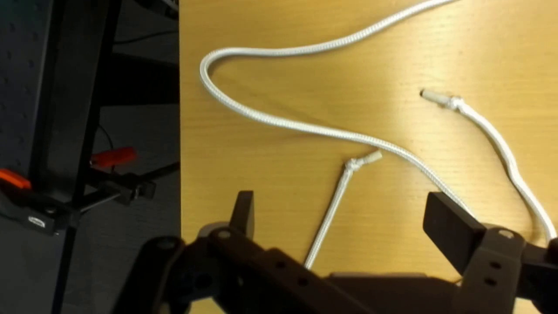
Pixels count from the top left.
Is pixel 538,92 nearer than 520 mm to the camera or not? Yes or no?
Yes
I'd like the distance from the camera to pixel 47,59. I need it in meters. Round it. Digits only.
0.30
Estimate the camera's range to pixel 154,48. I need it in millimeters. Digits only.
1240
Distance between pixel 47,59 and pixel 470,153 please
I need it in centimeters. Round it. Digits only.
38
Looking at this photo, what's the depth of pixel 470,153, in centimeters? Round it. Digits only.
25
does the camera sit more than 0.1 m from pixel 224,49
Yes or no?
Yes
